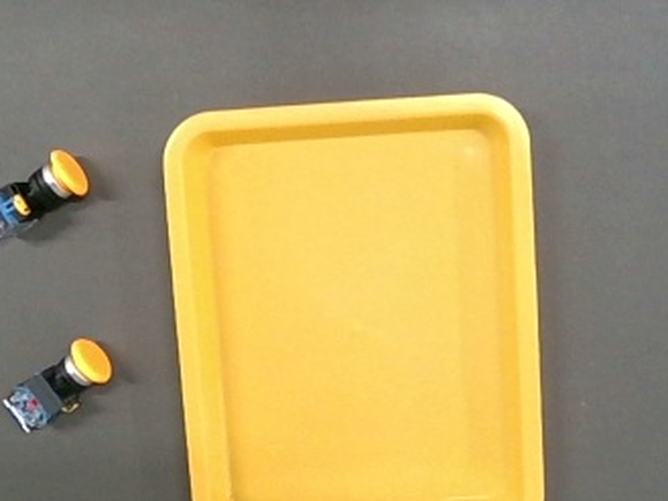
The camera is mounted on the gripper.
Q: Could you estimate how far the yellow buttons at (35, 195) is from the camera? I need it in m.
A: approx. 0.583 metres
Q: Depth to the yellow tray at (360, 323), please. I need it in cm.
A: approx. 60.3 centimetres
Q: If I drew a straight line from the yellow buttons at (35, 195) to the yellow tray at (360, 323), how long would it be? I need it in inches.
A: approx. 10.3 inches
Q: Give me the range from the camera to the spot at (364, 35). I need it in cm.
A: approx. 58.9 centimetres
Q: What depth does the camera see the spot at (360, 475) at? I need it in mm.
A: approx. 613 millimetres
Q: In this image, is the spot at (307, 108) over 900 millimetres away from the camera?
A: no
